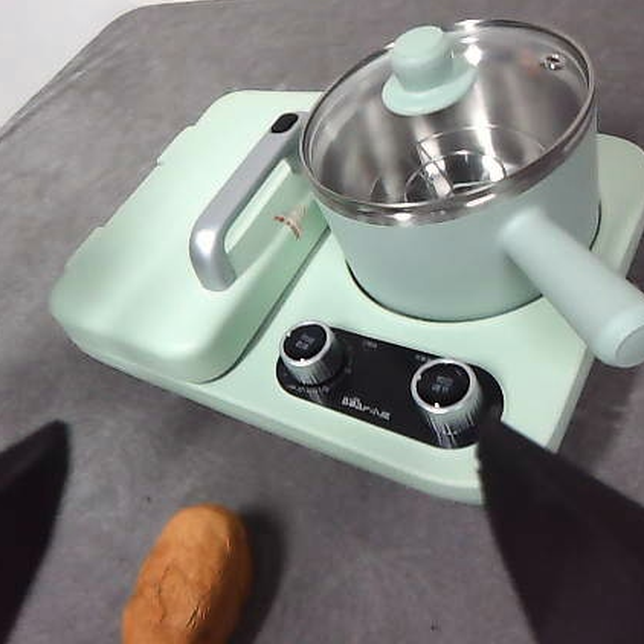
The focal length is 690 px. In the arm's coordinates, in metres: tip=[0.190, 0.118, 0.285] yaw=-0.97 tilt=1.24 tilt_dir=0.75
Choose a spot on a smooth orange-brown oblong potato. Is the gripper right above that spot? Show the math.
Smooth orange-brown oblong potato: at (189, 594)
Going straight down, the gripper lands: below the picture
Error right in the picture ≈ -0.140 m
Error up in the picture ≈ 0.082 m
Picture right, in the arm's axes = (cos(yaw), sin(yaw)) = (cos(-0.97), sin(-0.97)) = (0.565, -0.825)
Picture up, in the arm's axes = (-sin(yaw), cos(yaw)) = (0.825, 0.565)
Move = error right * picture right + error up * picture up = -0.140 * (0.565, -0.825) + 0.082 * (0.825, 0.565) = (-0.011, 0.162) m
Goal = tip + move = (0.190, 0.118) + (-0.011, 0.162) = (0.179, 0.280) m
Distance to move = sqrt((-0.011)^2 + 0.162^2) = 0.162 m
Lined up (within 0.02 m)? 0.162 >= 0.02, so no
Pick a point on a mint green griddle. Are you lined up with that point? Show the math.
Mint green griddle: at (132, 301)
Going straight down, the gripper lands: below the picture
Error right in the picture ≈ -0.172 m
Error up in the picture ≈ 0.256 m
Picture right, in the arm's axes = (cos(yaw), sin(yaw)) = (cos(-0.97), sin(-0.97)) = (0.565, -0.825)
Picture up, in the arm's axes = (-sin(yaw), cos(yaw)) = (0.825, 0.565)
Move = error right * picture right + error up * picture up = -0.172 * (0.565, -0.825) + 0.256 * (0.825, 0.565) = (0.114, 0.287) m
Goal = tip + move = (0.190, 0.118) + (0.114, 0.287) = (0.304, 0.405) m
Distance to move = sqrt(0.114^2 + 0.287^2) = 0.309 m
Lined up (within 0.02 m)? 0.309 >= 0.02, so no
